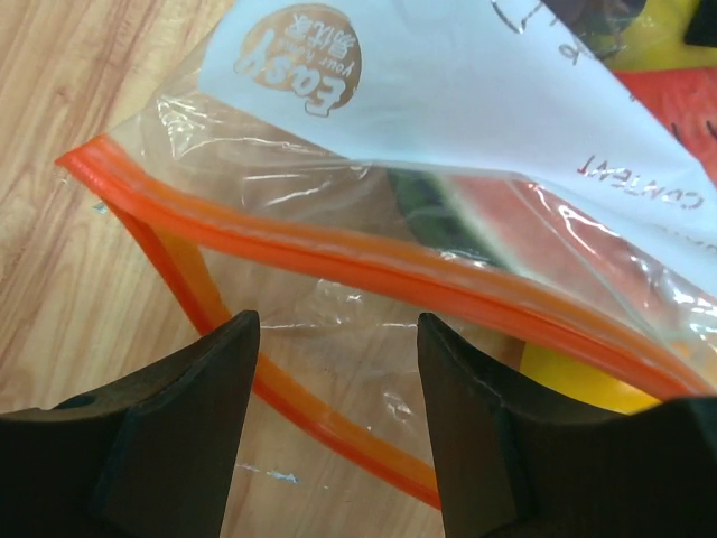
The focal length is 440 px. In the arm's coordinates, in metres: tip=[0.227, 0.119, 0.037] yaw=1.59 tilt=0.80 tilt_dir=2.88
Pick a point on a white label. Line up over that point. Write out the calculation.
White label: pixel (478, 84)
Going straight down, the gripper lands at: (320, 308)
Error right in the picture ≈ 0.011 m
Error up in the picture ≈ 0.061 m
Picture right, in the arm's axes = (cos(yaw), sin(yaw)) = (cos(1.59), sin(1.59)) = (-0.019, 1.000)
Picture up, in the arm's axes = (-sin(yaw), cos(yaw)) = (-1.000, -0.019)
Move = error right * picture right + error up * picture up = 0.011 * (-0.019, 1.000) + 0.061 * (-1.000, -0.019) = (-0.061, 0.010) m
Target = tip + move = (0.227, 0.119) + (-0.061, 0.010) = (0.166, 0.129) m
Length of the move = sqrt((-0.061)^2 + 0.010^2) = 0.062 m
Lined up to begin with (within 0.02 m)? 0.062 >= 0.02, so no
